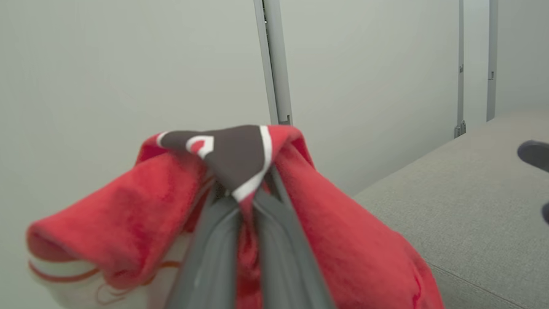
Q: How far is point (38, 23) from where the picture was taken, in millimeters?
A: 459
Q: Work out which of point (548, 128) and point (449, 277) is closer to the camera.
A: point (449, 277)
Q: Does point (375, 170) or point (236, 182) sit farther from the camera?
A: point (375, 170)
Q: At what distance from the camera does point (8, 82) appear, in millimeters?
A: 450
